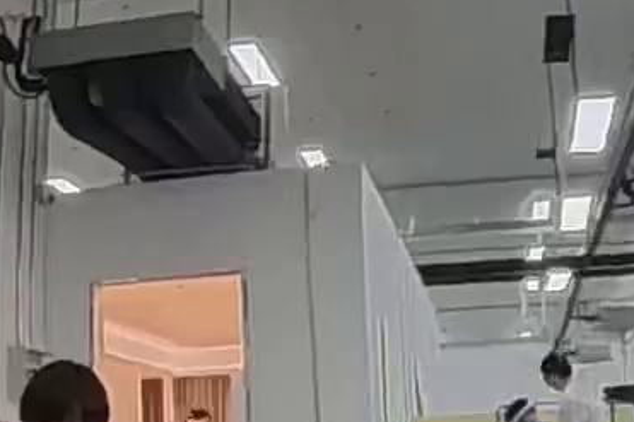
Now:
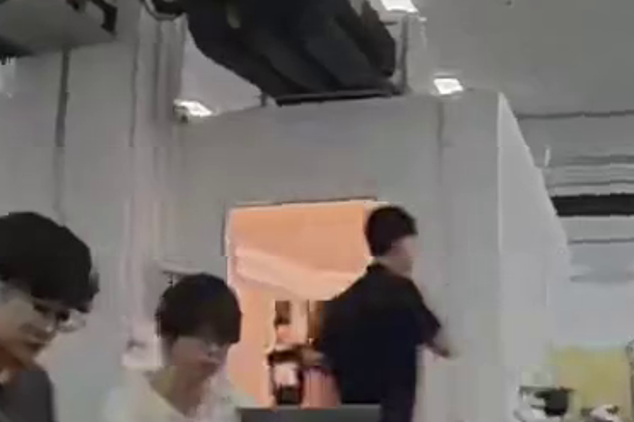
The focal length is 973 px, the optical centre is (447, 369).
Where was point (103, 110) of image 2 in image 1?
out of view
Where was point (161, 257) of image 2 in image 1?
[26, 336]
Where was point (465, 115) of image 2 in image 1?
[330, 187]
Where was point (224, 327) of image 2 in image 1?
[90, 409]
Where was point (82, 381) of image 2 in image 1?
out of view
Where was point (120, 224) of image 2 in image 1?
out of view
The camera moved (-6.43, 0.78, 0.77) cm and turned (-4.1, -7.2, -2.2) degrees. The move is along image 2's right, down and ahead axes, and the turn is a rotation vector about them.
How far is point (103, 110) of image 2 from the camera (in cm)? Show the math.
In image 1: out of view, so can't triangulate
Depth: about 618.0 cm
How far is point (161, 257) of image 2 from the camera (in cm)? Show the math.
In image 1: (26, 336)
Lens distortion: too large to triangulate
Depth: about 651.5 cm
